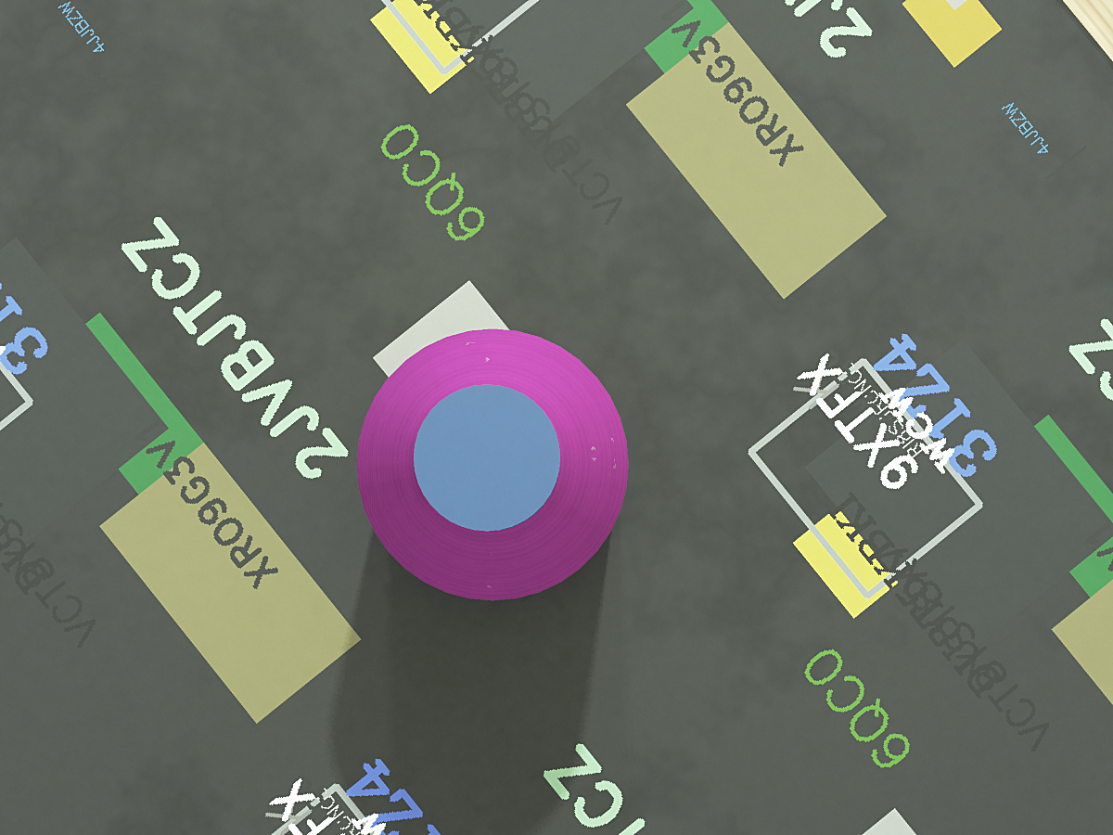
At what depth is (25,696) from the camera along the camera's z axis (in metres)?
0.704

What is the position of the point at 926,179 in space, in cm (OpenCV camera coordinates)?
(9.7, -6.3, 71.1)

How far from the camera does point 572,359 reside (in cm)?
59.8

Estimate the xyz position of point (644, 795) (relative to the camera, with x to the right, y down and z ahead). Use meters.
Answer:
(0.023, 0.099, 0.703)

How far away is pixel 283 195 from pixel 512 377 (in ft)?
0.507

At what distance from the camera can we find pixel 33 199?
2.331 ft

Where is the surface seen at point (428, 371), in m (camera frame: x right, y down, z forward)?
(-0.028, -0.010, 0.589)

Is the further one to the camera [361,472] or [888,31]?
[888,31]

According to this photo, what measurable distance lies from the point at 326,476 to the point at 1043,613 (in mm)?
191

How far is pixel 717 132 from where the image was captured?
71.1 centimetres

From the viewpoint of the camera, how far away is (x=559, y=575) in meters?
0.595

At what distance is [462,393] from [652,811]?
191 mm

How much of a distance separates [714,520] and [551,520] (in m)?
0.137

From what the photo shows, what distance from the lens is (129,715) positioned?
704 mm

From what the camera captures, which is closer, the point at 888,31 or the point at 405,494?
the point at 405,494

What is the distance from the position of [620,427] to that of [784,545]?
0.399ft

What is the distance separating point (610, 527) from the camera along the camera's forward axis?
0.597 metres

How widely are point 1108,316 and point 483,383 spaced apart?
0.211m

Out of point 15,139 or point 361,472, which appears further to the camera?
point 15,139

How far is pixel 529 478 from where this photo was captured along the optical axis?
550 millimetres

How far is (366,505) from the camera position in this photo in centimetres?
59.6
